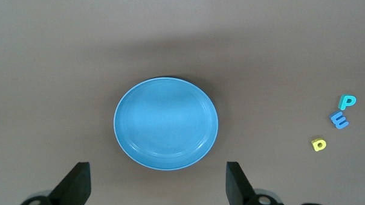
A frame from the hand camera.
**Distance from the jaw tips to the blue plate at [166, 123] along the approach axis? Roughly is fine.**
29 centimetres

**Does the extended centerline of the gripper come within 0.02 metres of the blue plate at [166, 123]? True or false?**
false

